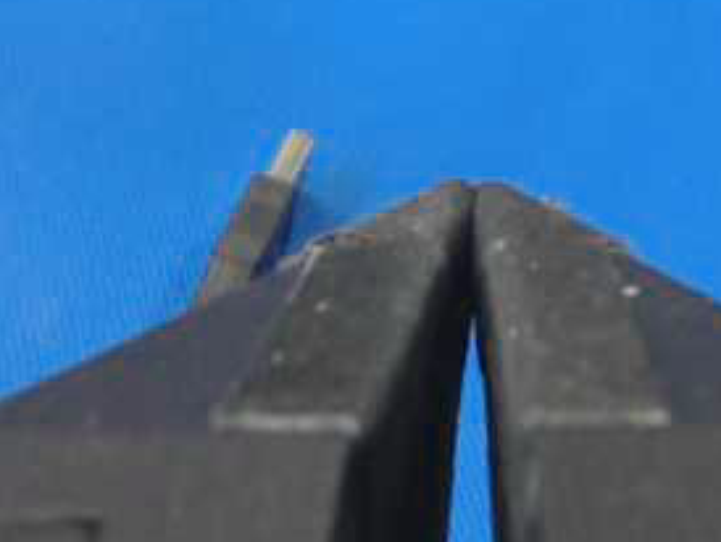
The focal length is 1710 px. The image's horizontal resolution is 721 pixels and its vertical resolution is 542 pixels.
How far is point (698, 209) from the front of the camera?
11.53 inches

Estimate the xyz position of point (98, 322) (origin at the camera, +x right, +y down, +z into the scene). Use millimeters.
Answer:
(-39, 8, 264)

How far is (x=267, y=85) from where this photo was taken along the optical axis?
290 mm

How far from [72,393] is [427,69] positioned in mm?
212

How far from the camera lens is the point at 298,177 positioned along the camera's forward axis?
10.78 inches

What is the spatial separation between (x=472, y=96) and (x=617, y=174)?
29 millimetres

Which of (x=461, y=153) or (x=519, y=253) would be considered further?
(x=461, y=153)

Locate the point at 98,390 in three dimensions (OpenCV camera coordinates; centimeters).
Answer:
(-1.4, 0.6, 9.1)

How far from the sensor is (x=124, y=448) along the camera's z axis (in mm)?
82

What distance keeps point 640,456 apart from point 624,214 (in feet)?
0.697

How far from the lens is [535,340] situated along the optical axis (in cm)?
10.1

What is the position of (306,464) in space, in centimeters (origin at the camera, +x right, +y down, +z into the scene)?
(-0.2, 0.9, 8.0)

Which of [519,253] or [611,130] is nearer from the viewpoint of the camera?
[519,253]

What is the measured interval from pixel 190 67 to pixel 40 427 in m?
0.208

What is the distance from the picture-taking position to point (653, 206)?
292 mm

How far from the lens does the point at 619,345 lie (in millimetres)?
100

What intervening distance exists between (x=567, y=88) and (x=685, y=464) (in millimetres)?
227

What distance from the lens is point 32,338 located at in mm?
261

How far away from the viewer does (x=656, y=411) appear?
3.45 inches
